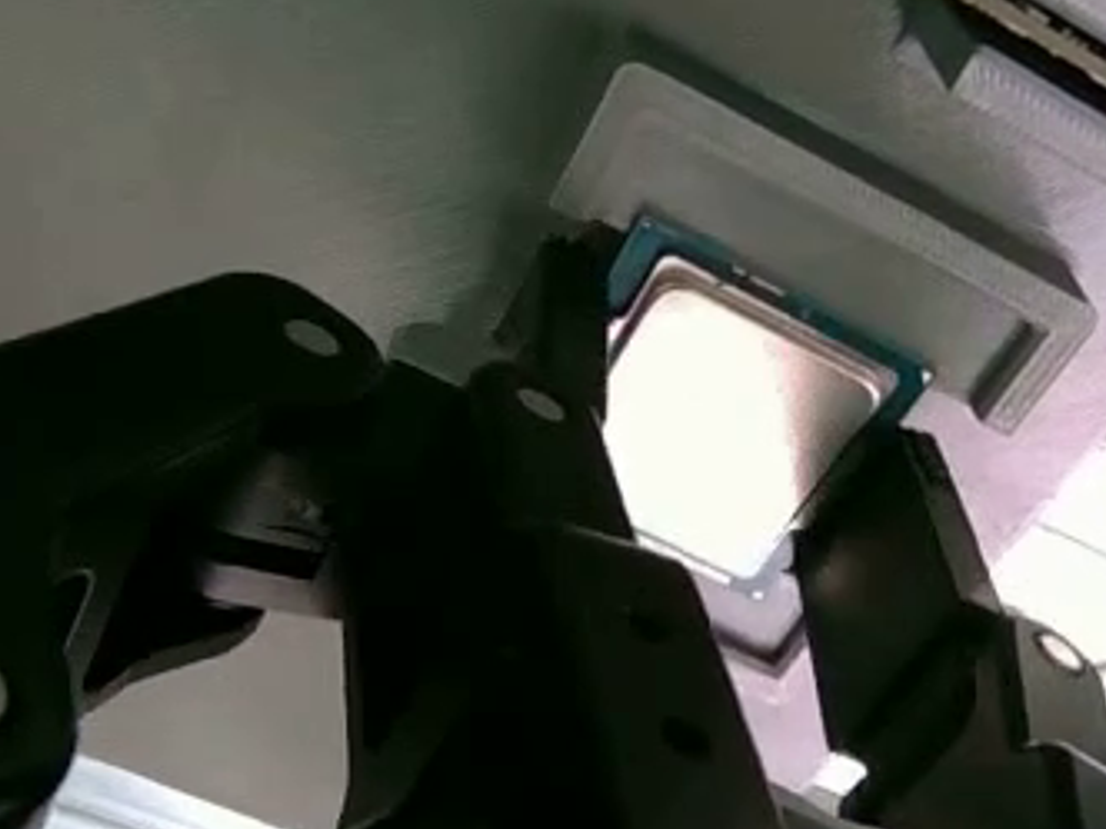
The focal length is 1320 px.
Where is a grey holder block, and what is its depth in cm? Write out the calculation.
Position in the image: (684, 148)
Endpoints: (590, 120), (1070, 358)
Span in pixels = sqrt((1070 - 590)^2 + (358 - 120)^2) = 536 px
True span ≈ 5.8 cm
Distance = focal length * true span / span in pixels = 1320 * 5.8 / 536 = 14.3 cm
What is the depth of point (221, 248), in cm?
15.3
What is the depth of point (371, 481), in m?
0.11
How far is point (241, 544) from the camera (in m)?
0.11
